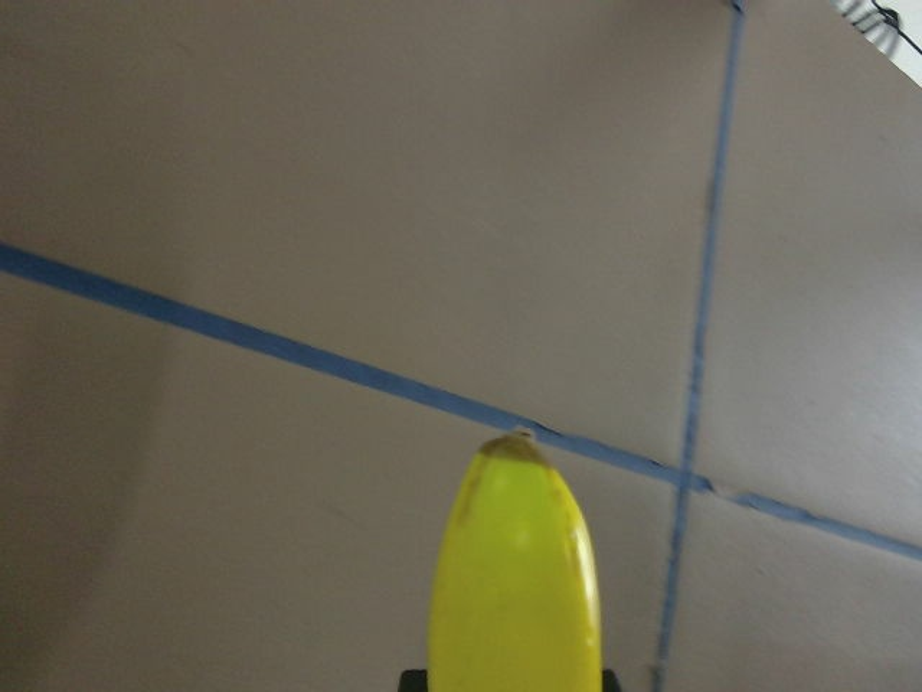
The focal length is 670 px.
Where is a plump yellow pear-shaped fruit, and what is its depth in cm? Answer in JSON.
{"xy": [513, 619], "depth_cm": 12.5}
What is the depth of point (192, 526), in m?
0.28
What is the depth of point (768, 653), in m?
0.48
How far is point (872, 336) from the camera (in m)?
0.57
